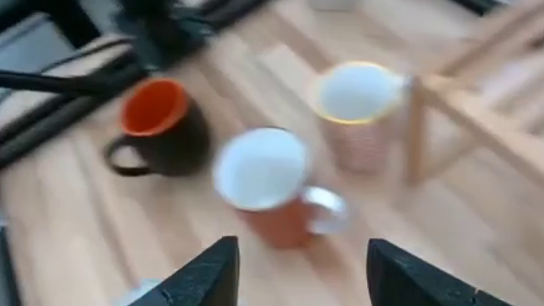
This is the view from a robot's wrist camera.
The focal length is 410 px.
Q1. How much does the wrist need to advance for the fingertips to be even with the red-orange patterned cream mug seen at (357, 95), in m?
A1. 0.345m in the pointing direction.

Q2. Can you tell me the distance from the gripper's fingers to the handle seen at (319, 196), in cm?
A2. That's about 26.9cm.

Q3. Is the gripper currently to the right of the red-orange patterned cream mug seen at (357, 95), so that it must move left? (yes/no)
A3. No

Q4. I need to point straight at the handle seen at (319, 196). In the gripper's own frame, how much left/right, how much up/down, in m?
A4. Move the gripper 0.037m to the right and 0.086m down.

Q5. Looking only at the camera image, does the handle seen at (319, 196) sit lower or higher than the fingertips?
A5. The handle seen at (319, 196) is higher in the camera image.

